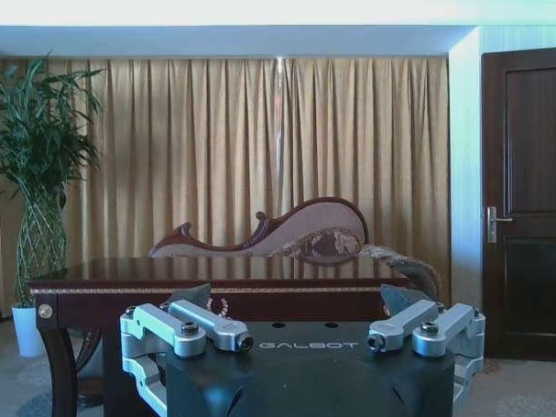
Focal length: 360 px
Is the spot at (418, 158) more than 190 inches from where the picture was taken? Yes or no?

no

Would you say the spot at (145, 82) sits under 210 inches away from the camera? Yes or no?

yes

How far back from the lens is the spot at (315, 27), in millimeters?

I'd estimate 2482 millimeters.

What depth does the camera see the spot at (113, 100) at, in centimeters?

Around 323.2 centimeters.

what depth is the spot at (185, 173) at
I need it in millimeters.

That's 3259 millimeters.

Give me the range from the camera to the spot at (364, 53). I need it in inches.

Roughly 116.9 inches from the viewpoint.

